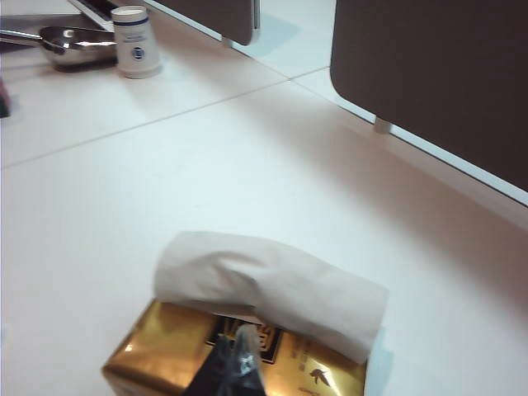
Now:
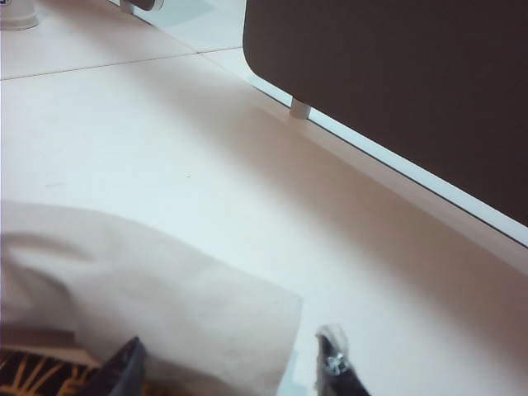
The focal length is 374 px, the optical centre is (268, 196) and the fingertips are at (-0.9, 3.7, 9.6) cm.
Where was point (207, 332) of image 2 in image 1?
[332, 307]
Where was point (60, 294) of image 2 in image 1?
[250, 285]
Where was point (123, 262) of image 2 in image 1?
[283, 268]
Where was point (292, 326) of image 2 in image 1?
[381, 305]
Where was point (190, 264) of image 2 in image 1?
[320, 268]
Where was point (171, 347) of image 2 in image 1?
[312, 315]
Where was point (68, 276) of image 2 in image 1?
[255, 275]
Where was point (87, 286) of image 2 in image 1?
[266, 281]
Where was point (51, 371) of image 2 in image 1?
[243, 327]
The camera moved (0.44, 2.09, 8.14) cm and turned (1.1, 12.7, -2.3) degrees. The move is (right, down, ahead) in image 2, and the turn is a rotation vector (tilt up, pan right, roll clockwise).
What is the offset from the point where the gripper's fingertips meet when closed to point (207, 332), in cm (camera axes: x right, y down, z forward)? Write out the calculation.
Same point in image 1: (332, 307)
Lens distortion: small
Without the rotation = (332, 307) rotated by (-1.1, -12.7, 2.3) degrees = (244, 314)
Disparity in x = 244 - 207 = 37 px
Pixels from centre = 244 - 268 = -24 px
Depth = (focal length * move right - pixels from centre * move ahead) / disparity = (374 * 0.44 - (-24) * 8.14) / 37 = (164.56 - (-195.36)) / 37 = 359.92 / 37 = 9.7 cm
Right of the camera = (x - centre x) * depth / focal length = (207 - 268) * 9.7 / 374 = -1.6 cm
Down from the camera = (y - centre y) * depth / focal length = (332 - 196) * 9.7 / 374 = 3.5 cm
Offset = (right, down, depth) - fingertips = (-1.6, 3.5, 9.7) - (-0.9, 3.7, 9.6) = (-0.7, -0.2, 0.1) cm
Between the fingers? yes
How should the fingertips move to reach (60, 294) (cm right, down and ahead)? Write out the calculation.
Same point in image 1: (250, 285)
Lens distortion: small
Without the rotation = (250, 285) rotated by (-1.1, -12.7, 2.3) degrees = (160, 294)
Disparity in x = 160 - 60 = 100 px
Pixels from centre = 160 - 268 = -108 px
Depth = (focal length * move right - pixels from centre * move ahead) / disparity = (374 * 0.44 - (-108) * 8.14) / 100 = (164.56 - (-879.12)) / 100 = 1043.68 / 100 = 10.4 cm
Right of the camera = (x - centre x) * depth / focal length = (60 - 268) * 10.4 / 374 = -5.8 cm
Down from the camera = (y - centre y) * depth / focal length = (294 - 196) * 10.4 / 374 = 2.7 cm
Offset = (right, down, depth) - fingertips = (-5.8, 2.7, 10.4) - (-0.9, 3.7, 9.6) = (-4.9, -1.0, 0.8) cm
Between the fingers? maybe
